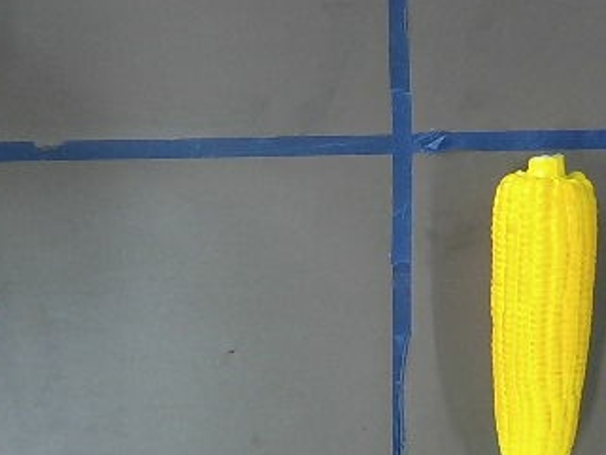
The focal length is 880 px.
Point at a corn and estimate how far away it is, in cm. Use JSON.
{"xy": [546, 335], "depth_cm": 42.3}
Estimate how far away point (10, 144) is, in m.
0.449
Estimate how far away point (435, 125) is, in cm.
44.5
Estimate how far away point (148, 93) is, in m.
0.443
